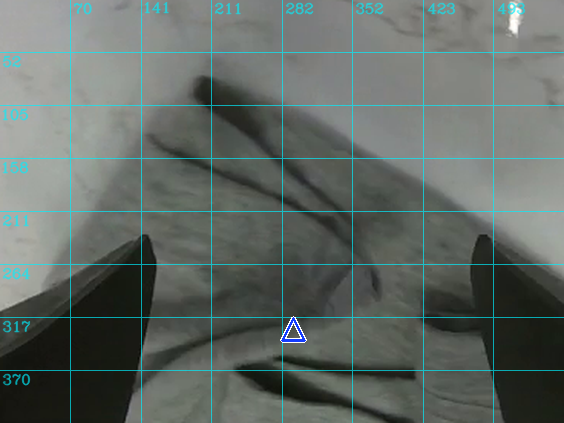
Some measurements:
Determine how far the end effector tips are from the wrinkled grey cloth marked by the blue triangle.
about 4.9 centimeters
